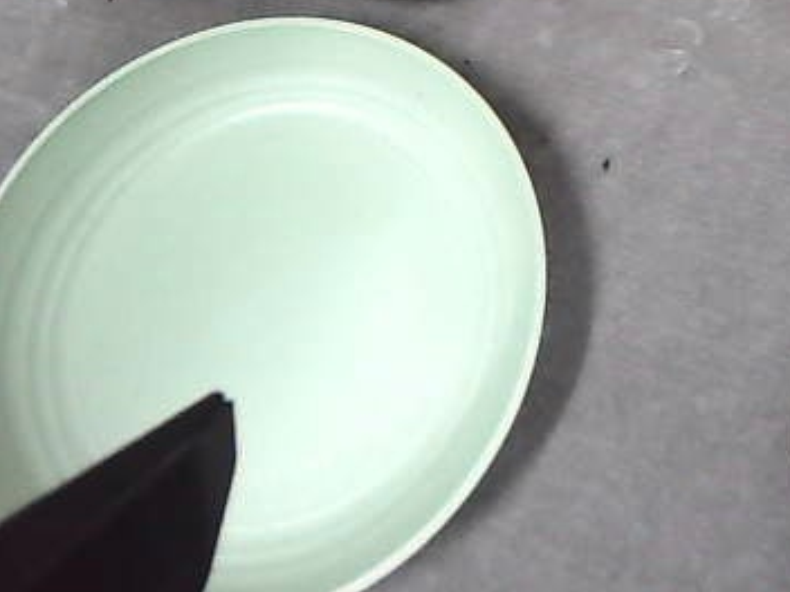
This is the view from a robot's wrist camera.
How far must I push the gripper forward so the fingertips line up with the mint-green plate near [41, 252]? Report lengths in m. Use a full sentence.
Depth-wise, along the approach, the mint-green plate near [41, 252] lies in front of the fingers by 0.218 m.
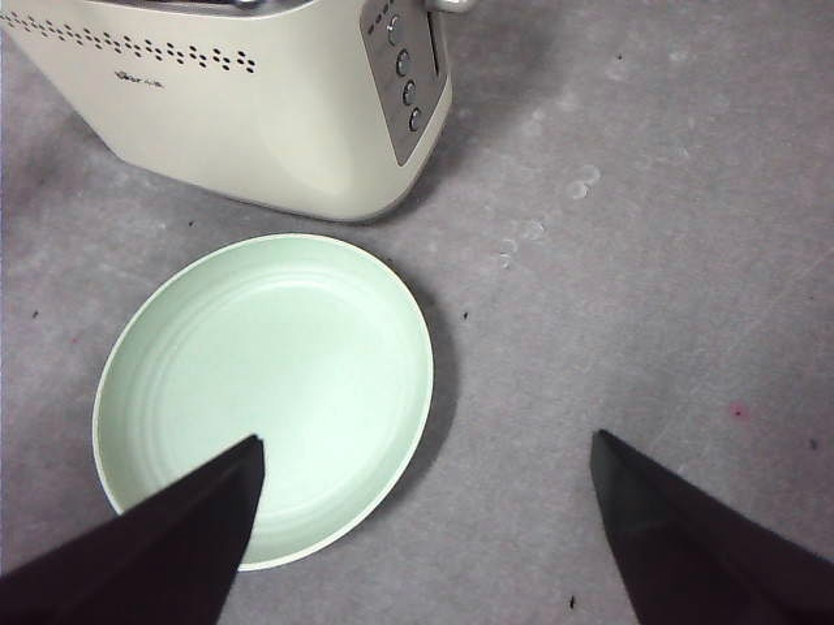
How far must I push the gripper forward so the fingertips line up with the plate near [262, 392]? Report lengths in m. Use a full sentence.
Depth-wise, along the approach, the plate near [262, 392] lies in front of the fingers by 0.213 m.
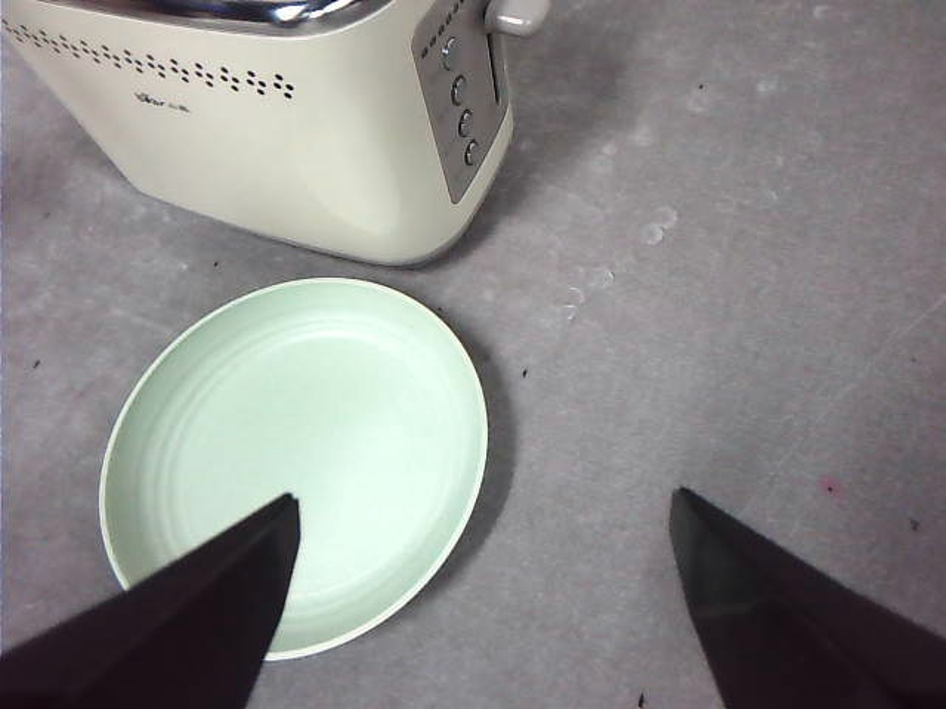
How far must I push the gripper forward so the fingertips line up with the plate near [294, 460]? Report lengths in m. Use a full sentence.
Depth-wise, along the approach, the plate near [294, 460] lies in front of the fingers by 0.210 m.
